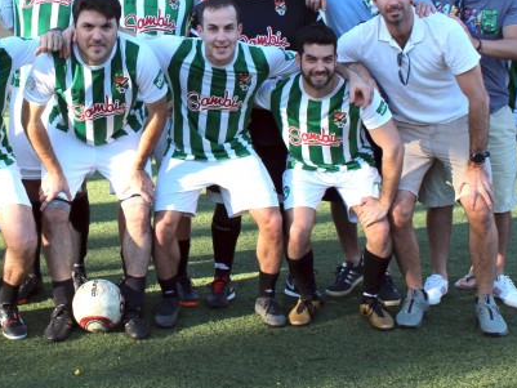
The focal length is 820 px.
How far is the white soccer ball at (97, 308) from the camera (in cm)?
407.0
